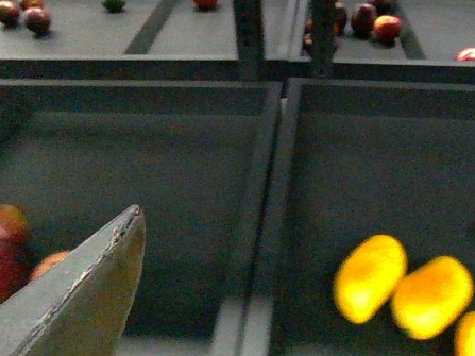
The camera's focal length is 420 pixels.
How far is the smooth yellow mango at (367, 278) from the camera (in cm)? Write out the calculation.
Real span ≈ 11.0 cm
Edge pixels: (340, 310), (399, 242)
Span in the image = sqrt((399 - 340)^2 + (310 - 242)^2) = 90 px
Distance = focal length * real span / span in the image = 420 * 11.0 / 90 = 51.3 cm
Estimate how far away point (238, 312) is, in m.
0.426
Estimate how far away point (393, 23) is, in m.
1.073
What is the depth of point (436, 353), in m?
0.442
